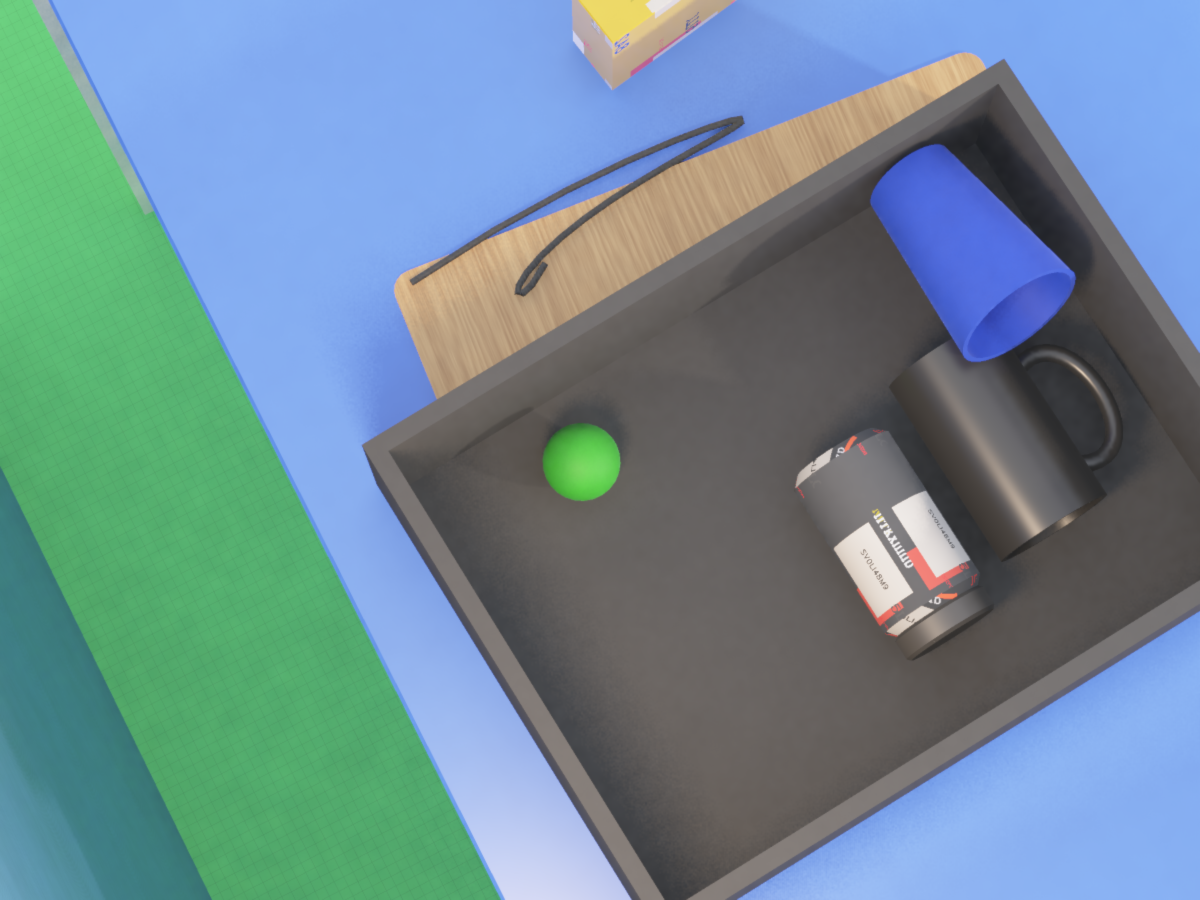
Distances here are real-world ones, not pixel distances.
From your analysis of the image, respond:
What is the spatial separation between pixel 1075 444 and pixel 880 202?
18.4cm

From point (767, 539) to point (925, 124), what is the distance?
0.817 ft

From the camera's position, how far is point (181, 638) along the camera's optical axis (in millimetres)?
2756

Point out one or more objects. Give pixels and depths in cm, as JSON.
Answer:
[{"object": "cup", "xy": [970, 253], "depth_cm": 181.2}]

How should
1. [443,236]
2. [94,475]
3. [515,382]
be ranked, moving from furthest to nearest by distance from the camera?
[94,475] → [443,236] → [515,382]

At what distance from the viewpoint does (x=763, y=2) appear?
6.458 feet

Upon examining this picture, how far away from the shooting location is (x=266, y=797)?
8.966 feet

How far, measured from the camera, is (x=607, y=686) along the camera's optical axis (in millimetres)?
1892

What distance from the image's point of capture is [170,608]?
276.1 centimetres

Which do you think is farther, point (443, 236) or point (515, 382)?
point (443, 236)

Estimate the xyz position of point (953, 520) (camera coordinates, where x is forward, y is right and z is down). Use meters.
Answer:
(1.908, 0.196, 0.039)

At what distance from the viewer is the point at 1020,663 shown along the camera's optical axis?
189.3cm

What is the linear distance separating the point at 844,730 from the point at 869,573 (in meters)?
0.095

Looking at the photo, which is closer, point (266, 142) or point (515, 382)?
point (515, 382)

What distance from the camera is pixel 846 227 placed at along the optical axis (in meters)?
1.939

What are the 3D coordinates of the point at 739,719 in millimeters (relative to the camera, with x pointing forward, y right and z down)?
(1888, 77, 148)

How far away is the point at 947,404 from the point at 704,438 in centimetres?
14.4

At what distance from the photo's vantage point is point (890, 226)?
1.851m
